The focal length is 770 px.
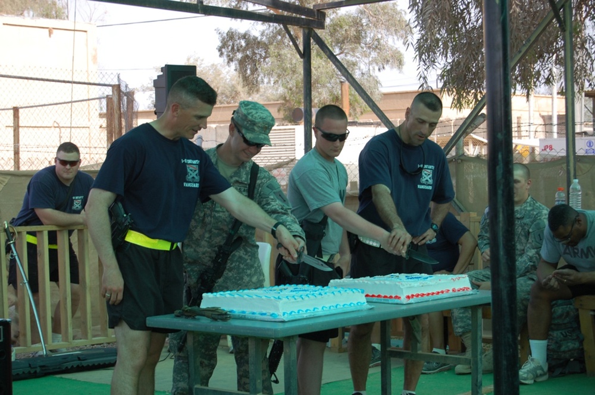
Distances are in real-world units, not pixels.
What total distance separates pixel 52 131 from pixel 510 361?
897 inches

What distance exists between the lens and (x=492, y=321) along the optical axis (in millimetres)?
2523

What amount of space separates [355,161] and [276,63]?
17.4 feet

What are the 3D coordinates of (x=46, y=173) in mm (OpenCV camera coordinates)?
(-2440, -231, 7504)

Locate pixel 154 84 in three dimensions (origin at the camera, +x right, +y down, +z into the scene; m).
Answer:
(-1.23, -0.98, 6.65)

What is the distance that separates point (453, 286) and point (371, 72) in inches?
1231

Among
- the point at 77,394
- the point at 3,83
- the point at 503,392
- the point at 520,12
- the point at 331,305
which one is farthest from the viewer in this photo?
the point at 3,83

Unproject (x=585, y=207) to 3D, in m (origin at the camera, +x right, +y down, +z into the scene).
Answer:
(2.90, 0.10, 7.77)

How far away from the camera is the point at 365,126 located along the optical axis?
37312mm

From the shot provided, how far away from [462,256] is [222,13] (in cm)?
316

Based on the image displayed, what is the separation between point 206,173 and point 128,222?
0.57m

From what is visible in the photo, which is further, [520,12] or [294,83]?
[294,83]

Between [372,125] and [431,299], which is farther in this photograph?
[372,125]

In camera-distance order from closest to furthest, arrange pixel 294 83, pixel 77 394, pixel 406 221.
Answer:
pixel 406 221 → pixel 77 394 → pixel 294 83

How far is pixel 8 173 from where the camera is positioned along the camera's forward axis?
873cm

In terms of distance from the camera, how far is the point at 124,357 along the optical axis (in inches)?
147

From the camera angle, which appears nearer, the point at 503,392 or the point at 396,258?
the point at 503,392

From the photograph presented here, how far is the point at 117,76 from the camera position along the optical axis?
39.9 ft

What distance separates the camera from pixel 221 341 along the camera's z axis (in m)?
8.28

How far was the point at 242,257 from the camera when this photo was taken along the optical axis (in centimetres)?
454

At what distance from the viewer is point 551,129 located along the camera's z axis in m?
41.8

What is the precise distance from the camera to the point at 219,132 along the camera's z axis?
1357 inches

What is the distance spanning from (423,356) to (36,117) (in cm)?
2126
